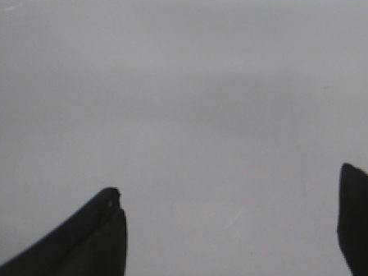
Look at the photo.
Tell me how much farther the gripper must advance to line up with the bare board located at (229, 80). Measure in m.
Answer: around 0.237 meters
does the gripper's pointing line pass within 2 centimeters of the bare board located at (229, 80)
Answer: no
